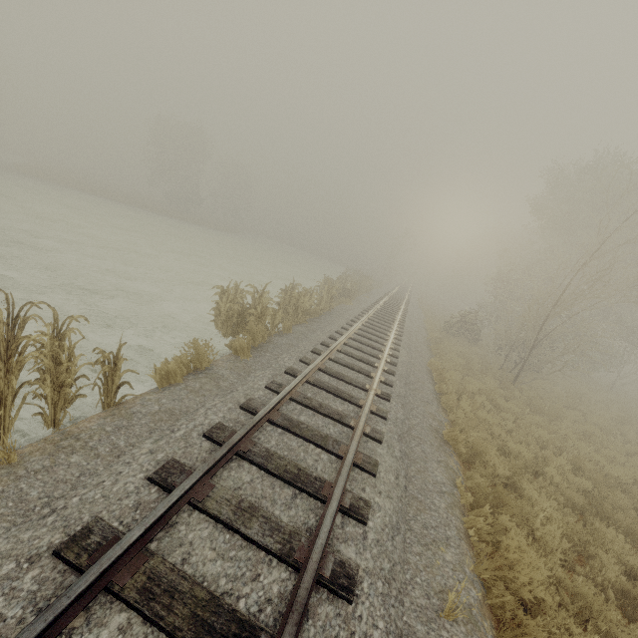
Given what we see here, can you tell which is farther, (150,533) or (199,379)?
(199,379)

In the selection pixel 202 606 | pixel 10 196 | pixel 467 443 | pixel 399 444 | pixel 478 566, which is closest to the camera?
pixel 202 606

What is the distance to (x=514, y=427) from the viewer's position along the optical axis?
1020cm

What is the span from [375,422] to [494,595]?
3094 millimetres

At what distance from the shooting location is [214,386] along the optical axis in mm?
6156

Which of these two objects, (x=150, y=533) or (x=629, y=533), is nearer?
(x=150, y=533)

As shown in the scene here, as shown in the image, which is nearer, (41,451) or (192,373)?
(41,451)

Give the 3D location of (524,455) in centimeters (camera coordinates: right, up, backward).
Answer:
(513, -339, -796)

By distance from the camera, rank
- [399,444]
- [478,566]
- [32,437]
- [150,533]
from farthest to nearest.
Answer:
[399,444] > [32,437] > [478,566] > [150,533]

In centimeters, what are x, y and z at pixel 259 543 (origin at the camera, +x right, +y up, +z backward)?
(-61, -232, -329)

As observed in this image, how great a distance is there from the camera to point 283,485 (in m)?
4.20

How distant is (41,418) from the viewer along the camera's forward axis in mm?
5086

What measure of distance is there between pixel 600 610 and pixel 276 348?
7667 millimetres

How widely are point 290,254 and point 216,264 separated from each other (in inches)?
1043

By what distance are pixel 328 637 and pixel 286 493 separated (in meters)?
1.50

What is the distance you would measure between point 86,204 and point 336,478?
107ft

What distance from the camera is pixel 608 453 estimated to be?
33.4ft

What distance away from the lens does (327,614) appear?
293 cm

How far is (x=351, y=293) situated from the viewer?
22.3m

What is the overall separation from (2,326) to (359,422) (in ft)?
19.9

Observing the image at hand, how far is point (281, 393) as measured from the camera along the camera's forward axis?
5969 millimetres

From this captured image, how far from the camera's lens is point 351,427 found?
6.03 meters
